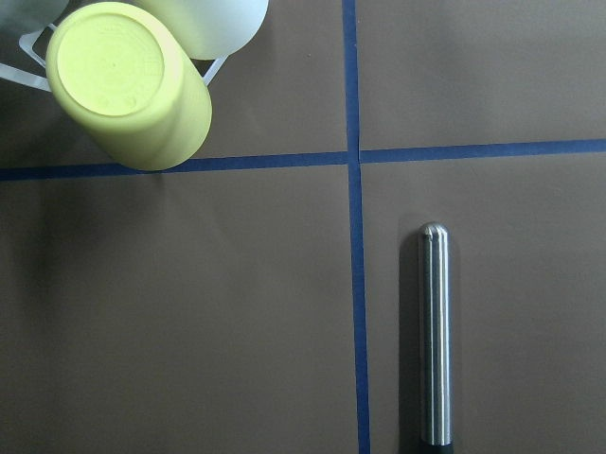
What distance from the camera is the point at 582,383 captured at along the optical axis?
1.160 feet

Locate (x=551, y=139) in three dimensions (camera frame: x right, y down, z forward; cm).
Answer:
(18.9, -6.9, 33.5)

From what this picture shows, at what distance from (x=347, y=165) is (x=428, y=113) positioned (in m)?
0.072

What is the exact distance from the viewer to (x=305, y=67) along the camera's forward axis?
1.102 feet

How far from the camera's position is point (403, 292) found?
353 mm

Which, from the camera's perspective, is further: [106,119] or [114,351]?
[114,351]

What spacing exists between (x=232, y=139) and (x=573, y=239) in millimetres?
277

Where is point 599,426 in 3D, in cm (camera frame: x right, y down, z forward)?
(24.2, 16.1, 35.7)

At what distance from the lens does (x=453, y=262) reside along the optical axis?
34.9 cm

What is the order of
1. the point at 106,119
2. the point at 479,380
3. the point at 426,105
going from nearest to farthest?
the point at 106,119 < the point at 426,105 < the point at 479,380

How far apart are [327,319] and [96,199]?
21.0 cm

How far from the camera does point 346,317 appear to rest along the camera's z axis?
14.06 inches

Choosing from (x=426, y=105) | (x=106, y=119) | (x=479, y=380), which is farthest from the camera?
(x=479, y=380)

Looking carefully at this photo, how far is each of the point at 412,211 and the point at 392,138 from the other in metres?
0.059

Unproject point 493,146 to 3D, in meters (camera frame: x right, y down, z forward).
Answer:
(0.146, -0.064, 0.337)

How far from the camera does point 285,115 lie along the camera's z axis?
1.117 feet

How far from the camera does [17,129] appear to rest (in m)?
0.349

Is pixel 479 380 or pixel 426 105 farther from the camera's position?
pixel 479 380

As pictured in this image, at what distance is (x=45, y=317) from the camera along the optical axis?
36.6 cm

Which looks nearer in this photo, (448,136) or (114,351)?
(448,136)

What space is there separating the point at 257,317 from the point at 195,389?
0.268 feet

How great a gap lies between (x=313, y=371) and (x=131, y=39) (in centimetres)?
27.7

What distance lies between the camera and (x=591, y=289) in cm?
34.5
